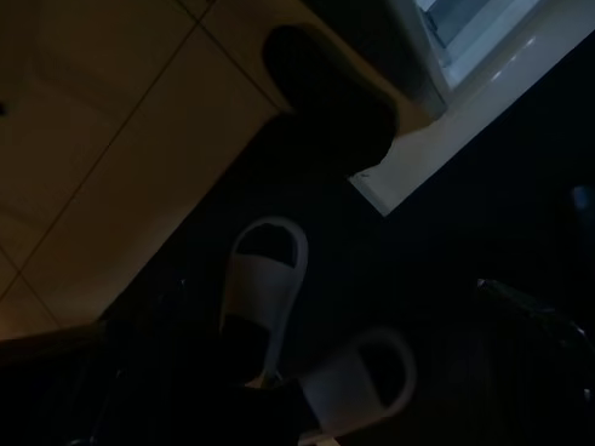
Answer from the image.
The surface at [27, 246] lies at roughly 829 mm from the camera.
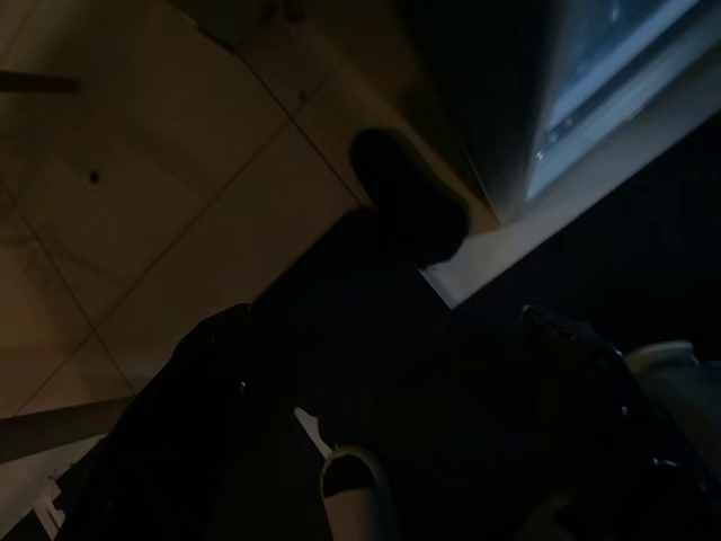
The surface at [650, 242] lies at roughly 559 mm from the camera.
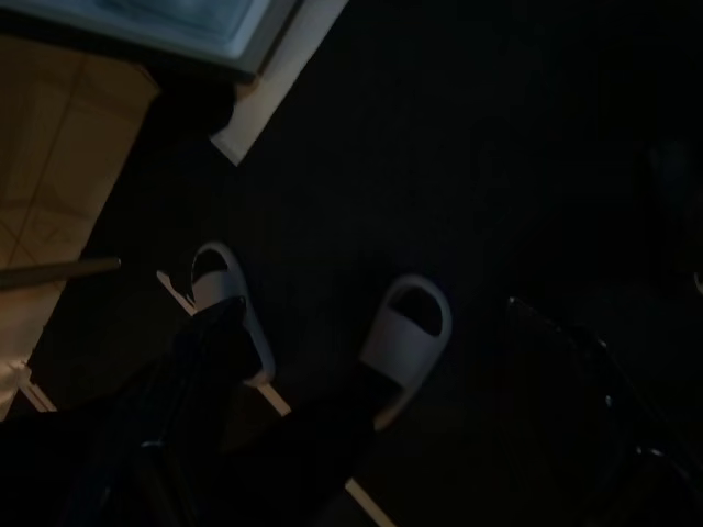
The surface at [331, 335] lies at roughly 688 mm from the camera.
